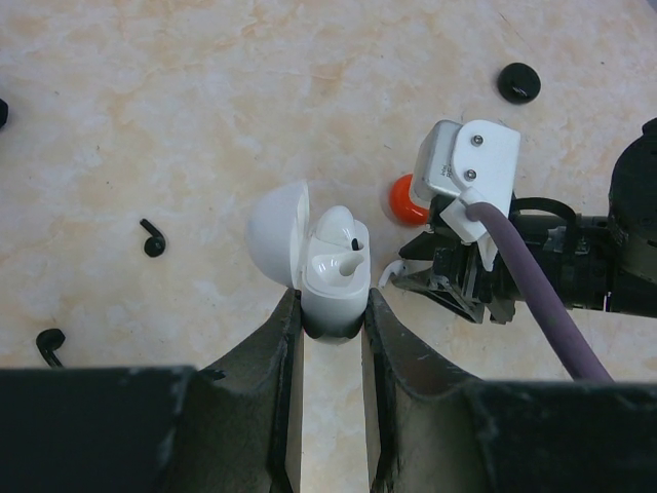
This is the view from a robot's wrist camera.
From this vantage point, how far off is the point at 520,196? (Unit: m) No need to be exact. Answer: 0.42 meters
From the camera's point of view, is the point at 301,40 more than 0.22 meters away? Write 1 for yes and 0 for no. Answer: 1
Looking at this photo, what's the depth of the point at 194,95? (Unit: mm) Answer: 361 millimeters
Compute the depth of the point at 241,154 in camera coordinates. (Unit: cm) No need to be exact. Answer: 36 centimeters
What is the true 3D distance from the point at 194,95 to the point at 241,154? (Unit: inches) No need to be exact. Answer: 3 inches
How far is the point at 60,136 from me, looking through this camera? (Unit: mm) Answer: 322 millimeters
